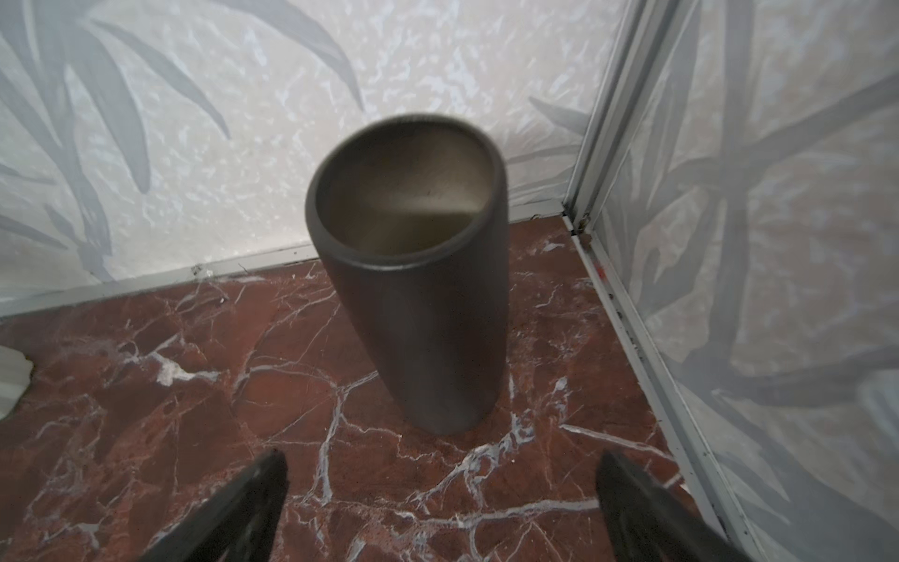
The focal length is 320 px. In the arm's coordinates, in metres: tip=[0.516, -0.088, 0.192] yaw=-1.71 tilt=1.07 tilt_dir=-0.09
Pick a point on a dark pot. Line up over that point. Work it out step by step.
Dark pot: pixel (382, 178)
Spot straight below the gripper: (457, 494)
Offset right in the image ≈ -0.020 m
Offset up in the image ≈ 0.097 m
Image right, in the arm's axes = (cos(yaw), sin(yaw)) = (cos(-1.71), sin(-1.71)) = (-0.139, -0.990)
Image up, in the arm's axes = (-sin(yaw), cos(yaw)) = (0.990, -0.139)
Move = offset right × image right + offset up × image up = -0.020 × (-0.139, -0.990) + 0.097 × (0.990, -0.139) = (0.099, 0.006) m
New position = tip + move = (0.516, -0.088) + (0.099, 0.006) = (0.615, -0.082) m
Distance to move = √(0.099² + 0.006²) = 0.099 m
Lined up before the move (within 0.02 m)? 0.099 ≥ 0.02, so no
